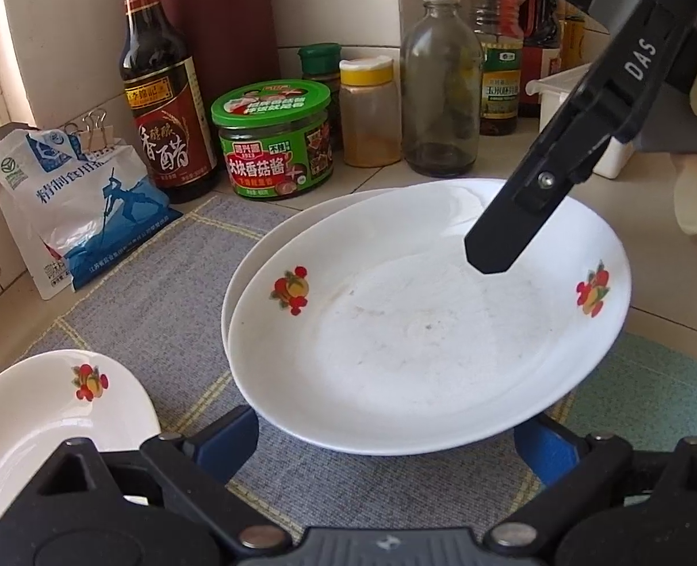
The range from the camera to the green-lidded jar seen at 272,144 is 320 millimetres.
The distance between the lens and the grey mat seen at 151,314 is 262 millimetres.
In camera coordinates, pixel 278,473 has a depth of 172 millimetres.
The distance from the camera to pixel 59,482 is 70 millimetres.
